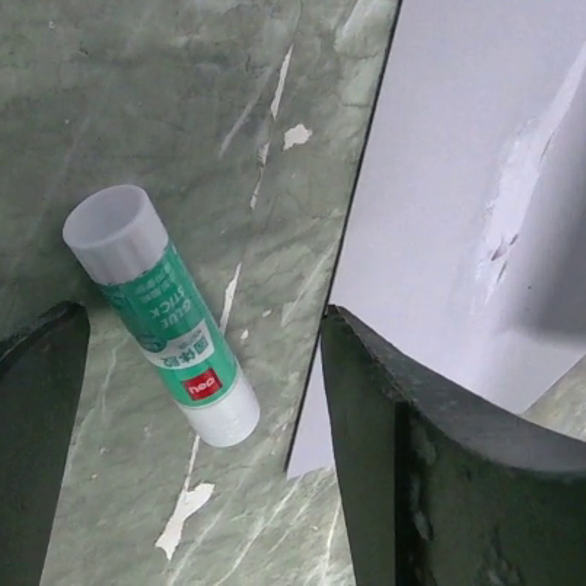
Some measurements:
<question>how wide would u say the glue stick is
Use millimetres. Answer in a sentence.</question>
<answer>I'd estimate 18 mm.</answer>
<question>how wide would u say the green label is
Use millimetres. Answer in a sentence.</question>
<answer>I'd estimate 18 mm.</answer>
<question>Depth to the green label, please. Use millimetres. Tell me briefly.</question>
<answer>Roughly 141 mm.</answer>
